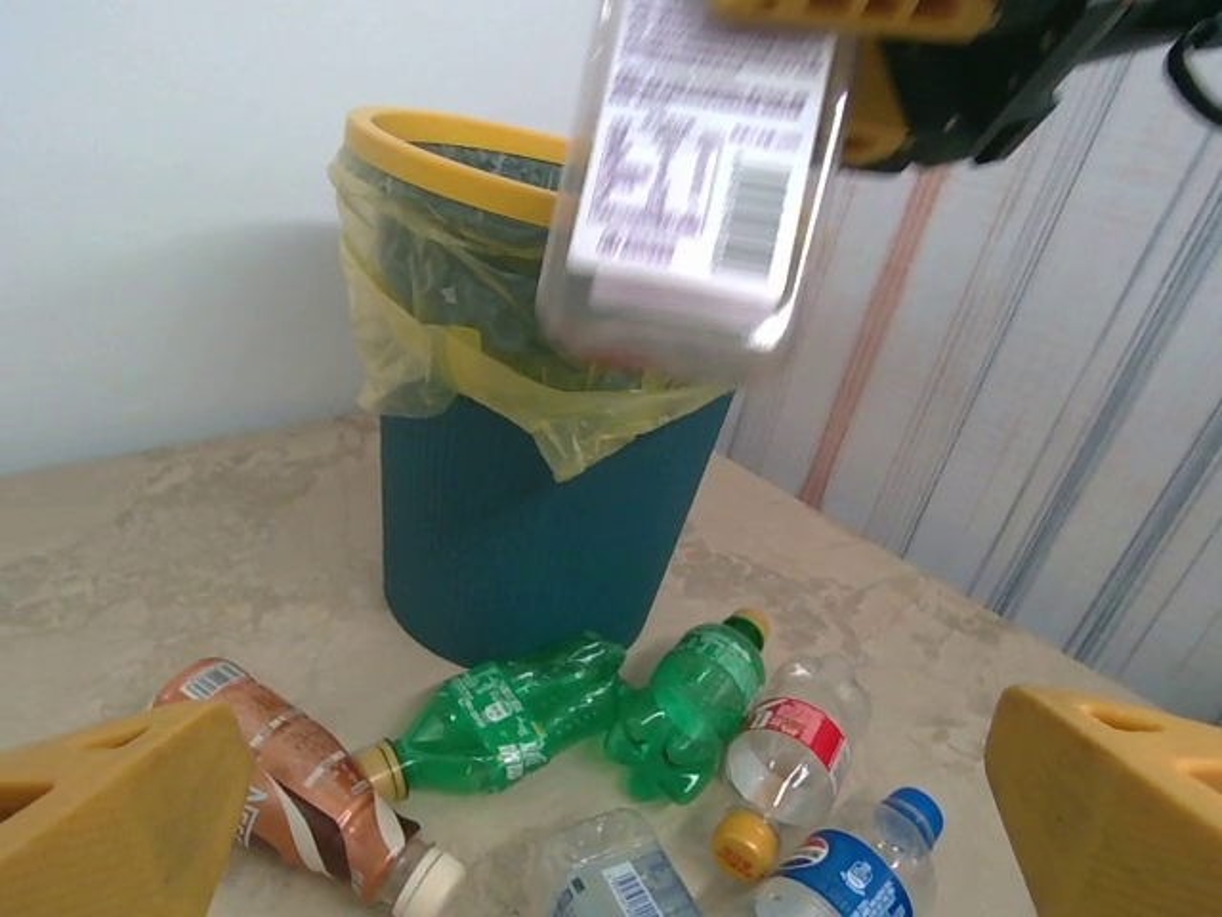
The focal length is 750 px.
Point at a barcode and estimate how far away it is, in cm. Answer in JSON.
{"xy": [757, 195], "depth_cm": 17.7}
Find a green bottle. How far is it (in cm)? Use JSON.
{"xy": [499, 721], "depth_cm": 39.9}
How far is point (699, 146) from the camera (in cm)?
18.1
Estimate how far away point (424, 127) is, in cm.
47.1
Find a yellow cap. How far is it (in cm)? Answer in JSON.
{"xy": [745, 839], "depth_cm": 35.7}
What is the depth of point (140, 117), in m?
0.54
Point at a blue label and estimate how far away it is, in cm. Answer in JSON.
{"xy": [833, 864], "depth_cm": 33.8}
